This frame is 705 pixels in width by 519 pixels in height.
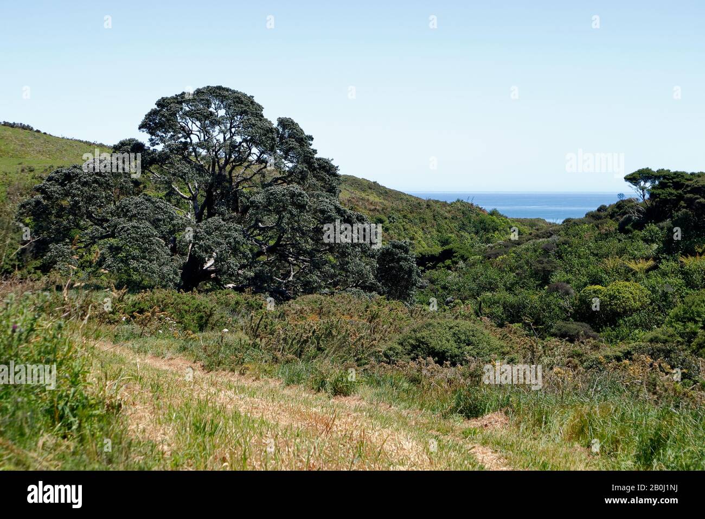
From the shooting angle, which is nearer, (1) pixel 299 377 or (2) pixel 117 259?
(1) pixel 299 377

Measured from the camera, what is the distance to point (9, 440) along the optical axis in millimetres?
2855

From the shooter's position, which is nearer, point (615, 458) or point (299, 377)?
point (615, 458)

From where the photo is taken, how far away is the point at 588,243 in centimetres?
2769

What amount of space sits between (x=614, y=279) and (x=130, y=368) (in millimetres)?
20814

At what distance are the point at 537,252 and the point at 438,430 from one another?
24.9 m

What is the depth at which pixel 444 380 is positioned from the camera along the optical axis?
25.0 feet

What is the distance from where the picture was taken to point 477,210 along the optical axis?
2047 inches

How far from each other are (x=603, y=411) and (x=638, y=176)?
28527mm

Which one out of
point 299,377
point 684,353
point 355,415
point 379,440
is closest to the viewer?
point 379,440

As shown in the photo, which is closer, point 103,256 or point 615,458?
point 615,458

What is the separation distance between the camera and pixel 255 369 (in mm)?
8438

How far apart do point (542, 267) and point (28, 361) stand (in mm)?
24808

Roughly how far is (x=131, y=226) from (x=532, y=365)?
44.1 ft

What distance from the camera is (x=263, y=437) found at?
13.3 ft

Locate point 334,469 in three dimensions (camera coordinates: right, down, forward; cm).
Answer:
(-13, 152, 363)

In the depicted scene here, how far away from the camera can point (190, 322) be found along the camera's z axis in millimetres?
12047

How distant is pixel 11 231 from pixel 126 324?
6919 millimetres

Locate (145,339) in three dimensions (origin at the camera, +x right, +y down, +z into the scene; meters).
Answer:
(-4.20, 1.63, 10.17)

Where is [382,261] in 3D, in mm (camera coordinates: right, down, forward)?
(1308, 82, 21750)

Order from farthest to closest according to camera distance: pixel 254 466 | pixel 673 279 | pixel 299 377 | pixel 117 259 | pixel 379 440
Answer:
pixel 673 279 → pixel 117 259 → pixel 299 377 → pixel 379 440 → pixel 254 466

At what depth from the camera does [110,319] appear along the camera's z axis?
11.0 meters
